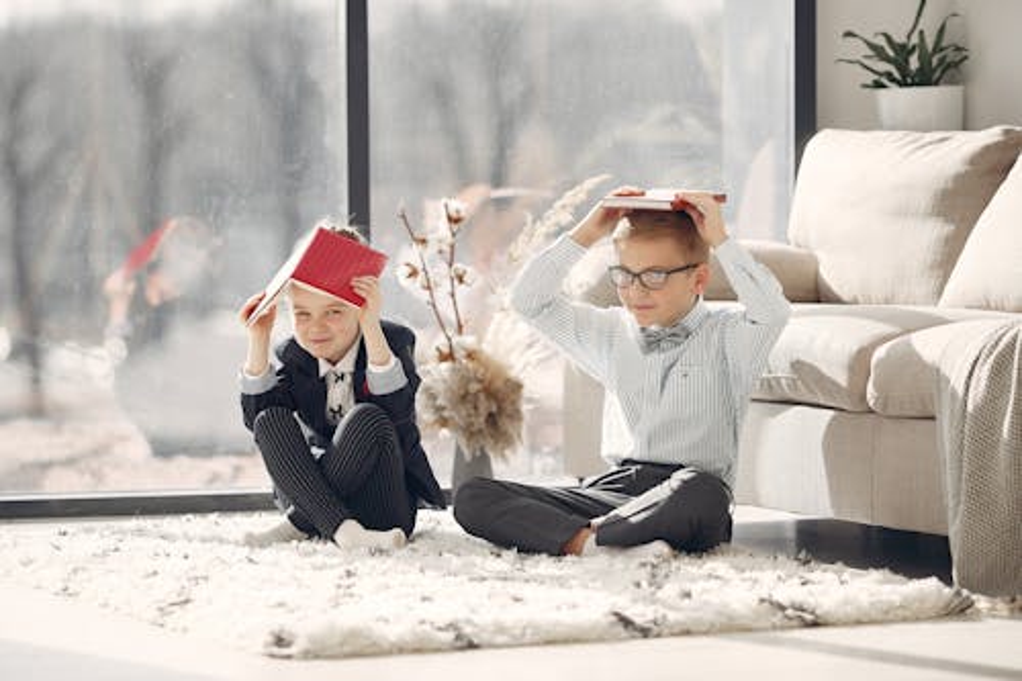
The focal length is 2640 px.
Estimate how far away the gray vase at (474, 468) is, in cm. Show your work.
Opposite edges: (456, 443), (456, 489)
Real span ≈ 9.9 cm
Apparent span = 489 − 443 = 46 px
Distance from the camera = focal length × real span ÷ apparent span = 2640 × 9.9 ÷ 46 = 568.2 cm
